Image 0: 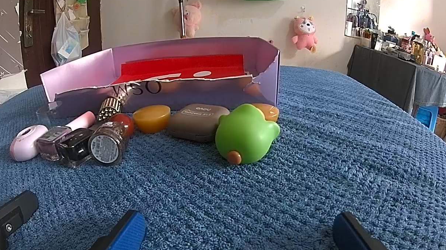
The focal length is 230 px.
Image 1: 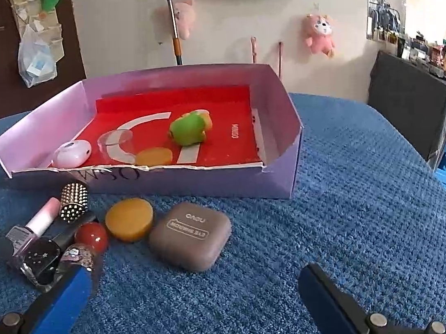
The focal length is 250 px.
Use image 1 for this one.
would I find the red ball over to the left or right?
Left.
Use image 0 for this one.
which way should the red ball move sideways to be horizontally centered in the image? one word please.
Right.
